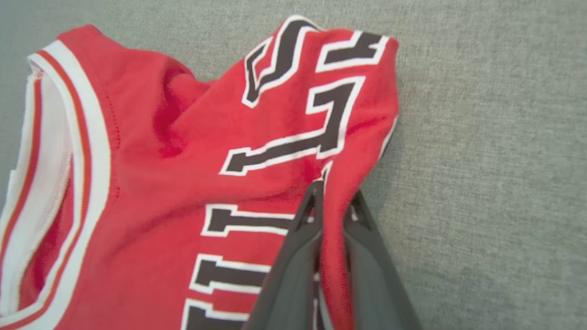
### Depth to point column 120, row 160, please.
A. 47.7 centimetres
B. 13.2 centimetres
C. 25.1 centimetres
B

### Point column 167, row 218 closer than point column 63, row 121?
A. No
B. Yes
B

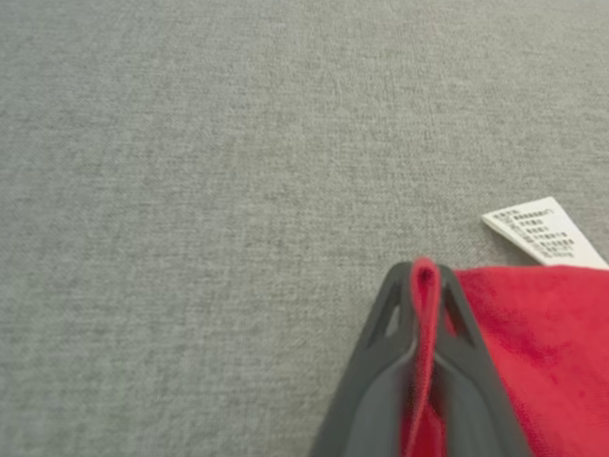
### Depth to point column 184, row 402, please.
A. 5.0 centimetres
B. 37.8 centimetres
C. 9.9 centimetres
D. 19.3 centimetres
C

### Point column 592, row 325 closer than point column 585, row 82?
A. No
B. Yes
B

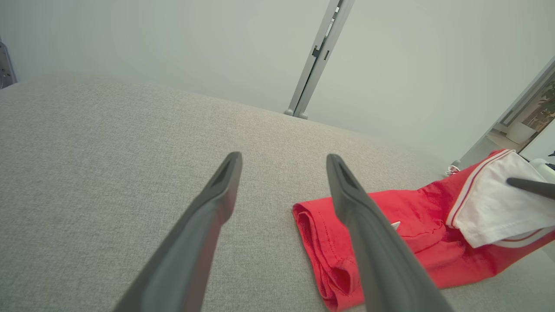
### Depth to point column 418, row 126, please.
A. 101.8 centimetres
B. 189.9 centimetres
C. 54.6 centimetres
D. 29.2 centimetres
A

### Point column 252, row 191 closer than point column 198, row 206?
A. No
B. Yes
A

